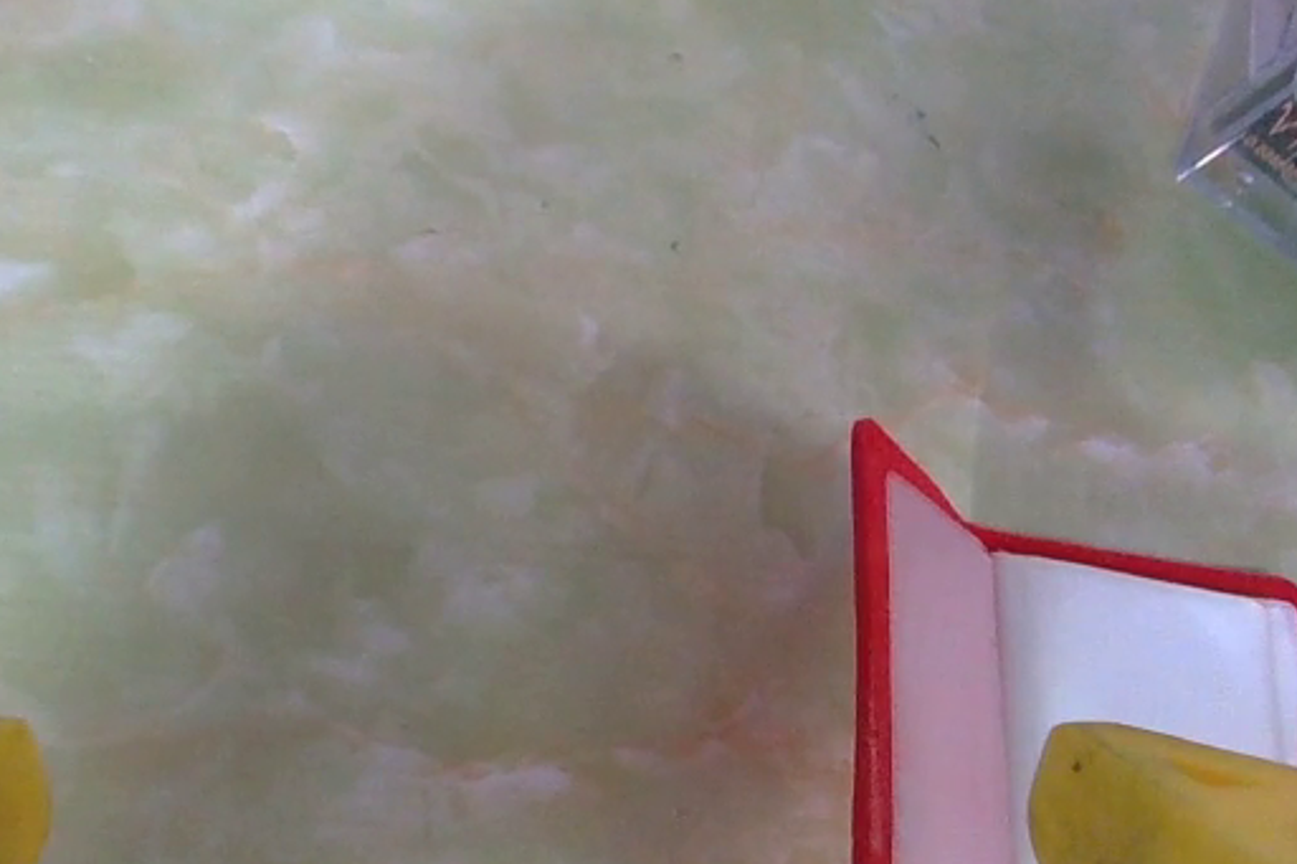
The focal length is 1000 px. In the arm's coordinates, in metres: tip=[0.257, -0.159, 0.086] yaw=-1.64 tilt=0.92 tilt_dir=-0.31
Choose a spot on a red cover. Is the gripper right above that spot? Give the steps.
Red cover: pixel (875, 457)
Going straight down, the gripper lands at: (400, 739)
Offset right in the picture ≈ 0.058 m
Offset up in the picture ≈ 0.039 m
Picture right, in the arm's axes = (cos(yaw), sin(yaw)) = (cos(-1.64), sin(-1.64)) = (-0.069, -0.998)
Picture up, in the arm's axes = (-sin(yaw), cos(yaw)) = (0.998, -0.069)
Move = offset right * picture right + offset up * picture up = 0.058 * (-0.069, -0.998) + 0.039 * (0.998, -0.069) = (0.035, -0.061) m
New position = tip + move = (0.257, -0.159) + (0.035, -0.061) = (0.292, -0.220) m
Distance to move = sqrt(0.035^2 + (-0.061)^2) = 0.070 m
Lined up (within 0.02 m)? 0.070 >= 0.02, so no
